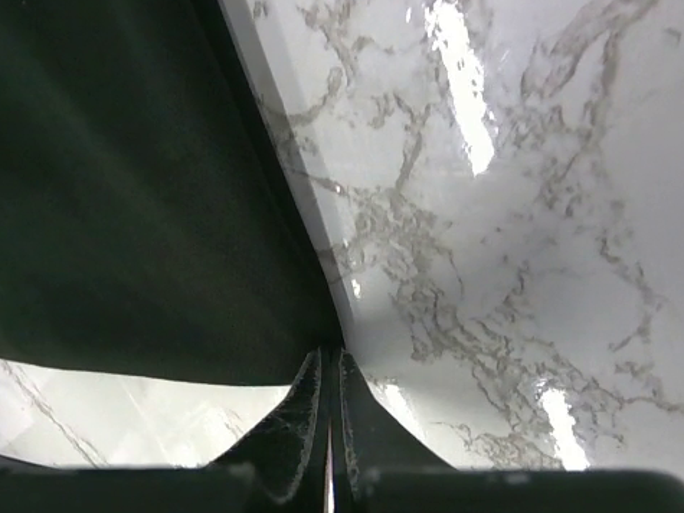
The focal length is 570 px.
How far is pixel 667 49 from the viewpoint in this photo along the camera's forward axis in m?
0.085

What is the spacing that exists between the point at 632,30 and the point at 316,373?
86 millimetres

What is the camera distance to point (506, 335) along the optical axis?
122mm

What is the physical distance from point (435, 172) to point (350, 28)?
0.032 meters

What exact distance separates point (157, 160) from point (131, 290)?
0.054 meters

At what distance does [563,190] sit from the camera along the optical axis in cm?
10.2

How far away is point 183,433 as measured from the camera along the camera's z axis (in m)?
0.221

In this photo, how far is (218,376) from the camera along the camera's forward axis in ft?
0.584

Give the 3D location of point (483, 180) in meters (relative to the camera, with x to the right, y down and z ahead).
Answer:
(0.027, -0.014, 0.109)

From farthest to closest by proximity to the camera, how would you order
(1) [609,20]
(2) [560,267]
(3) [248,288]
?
(3) [248,288] → (2) [560,267] → (1) [609,20]

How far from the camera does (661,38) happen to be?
8.4 cm

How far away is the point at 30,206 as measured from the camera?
0.180 m

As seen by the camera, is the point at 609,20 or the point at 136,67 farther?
the point at 136,67

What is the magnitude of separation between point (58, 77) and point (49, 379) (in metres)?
0.176

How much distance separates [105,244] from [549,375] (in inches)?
5.09

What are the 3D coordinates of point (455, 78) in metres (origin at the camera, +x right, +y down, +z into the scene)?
(0.020, -0.032, 0.102)

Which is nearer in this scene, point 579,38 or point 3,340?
point 579,38

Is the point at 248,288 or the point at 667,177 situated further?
the point at 248,288

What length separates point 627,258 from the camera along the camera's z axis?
0.333ft

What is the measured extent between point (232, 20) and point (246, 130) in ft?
0.075

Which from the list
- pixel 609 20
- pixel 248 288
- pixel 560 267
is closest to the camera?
pixel 609 20

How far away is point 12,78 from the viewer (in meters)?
0.153

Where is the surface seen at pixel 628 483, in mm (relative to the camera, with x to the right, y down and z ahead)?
(17, 14, 33)
